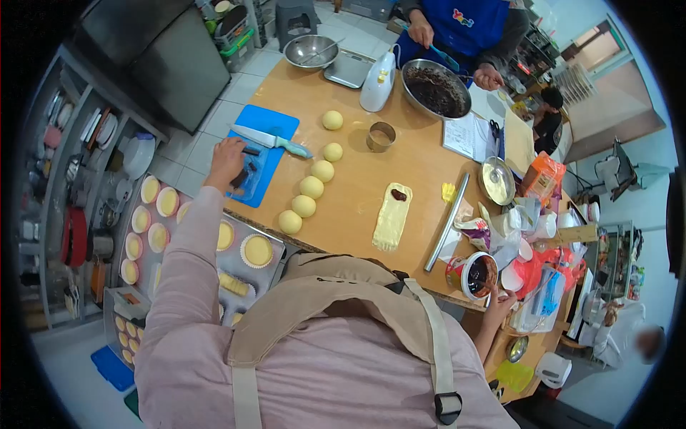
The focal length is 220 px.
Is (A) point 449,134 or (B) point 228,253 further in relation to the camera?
(A) point 449,134

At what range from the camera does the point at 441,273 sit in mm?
622

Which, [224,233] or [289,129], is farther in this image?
[289,129]

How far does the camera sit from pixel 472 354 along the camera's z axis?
207mm

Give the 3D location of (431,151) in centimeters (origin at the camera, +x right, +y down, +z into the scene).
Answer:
(27.2, -23.2, 65.9)

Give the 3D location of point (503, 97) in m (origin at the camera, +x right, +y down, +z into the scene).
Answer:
(1.682, -1.354, 1.643)

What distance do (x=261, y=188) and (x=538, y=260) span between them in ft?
2.98

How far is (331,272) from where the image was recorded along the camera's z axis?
0.38m

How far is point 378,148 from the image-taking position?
62.6cm

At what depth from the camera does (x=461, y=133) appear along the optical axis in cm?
67.5

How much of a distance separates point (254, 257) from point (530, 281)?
90.7 centimetres

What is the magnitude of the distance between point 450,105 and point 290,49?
0.60 metres

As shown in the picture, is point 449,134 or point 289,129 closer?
point 289,129

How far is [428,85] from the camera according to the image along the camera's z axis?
668 mm

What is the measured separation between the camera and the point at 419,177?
644 millimetres

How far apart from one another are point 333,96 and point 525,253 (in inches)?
33.28

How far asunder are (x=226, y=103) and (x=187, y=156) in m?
0.48

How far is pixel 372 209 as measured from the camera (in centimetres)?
61.5

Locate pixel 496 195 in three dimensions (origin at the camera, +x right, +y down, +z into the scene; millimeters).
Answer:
(516, -95, 634)

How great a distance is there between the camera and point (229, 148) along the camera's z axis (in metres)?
0.43

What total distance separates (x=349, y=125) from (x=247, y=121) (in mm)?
322
